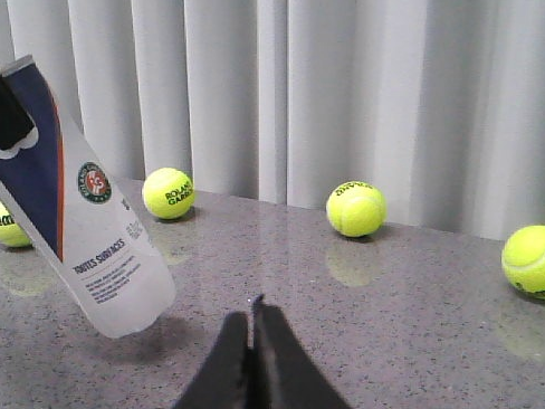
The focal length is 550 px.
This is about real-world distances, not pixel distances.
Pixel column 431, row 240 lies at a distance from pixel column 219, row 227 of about 26 cm.
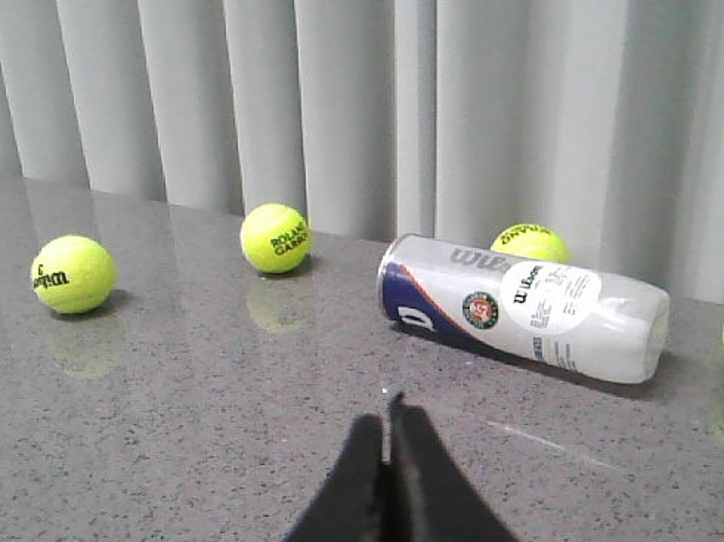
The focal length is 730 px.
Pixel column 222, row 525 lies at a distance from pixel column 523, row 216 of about 45 cm.
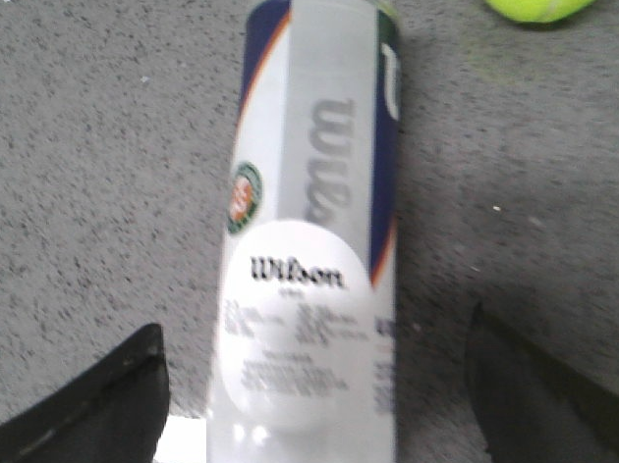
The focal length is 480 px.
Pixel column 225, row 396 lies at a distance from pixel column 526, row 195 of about 17 cm.
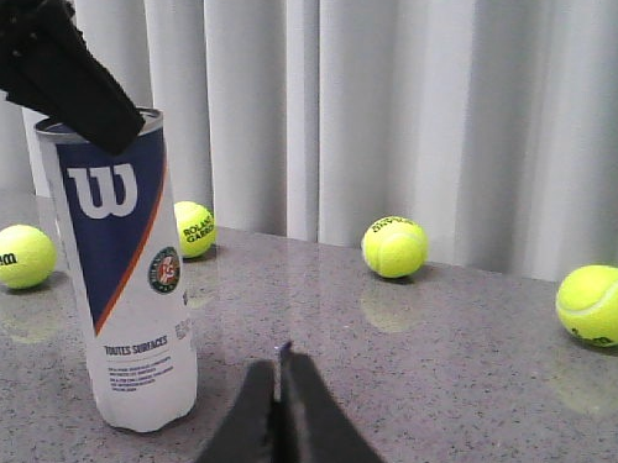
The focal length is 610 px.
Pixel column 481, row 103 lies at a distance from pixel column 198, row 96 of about 36 cm.
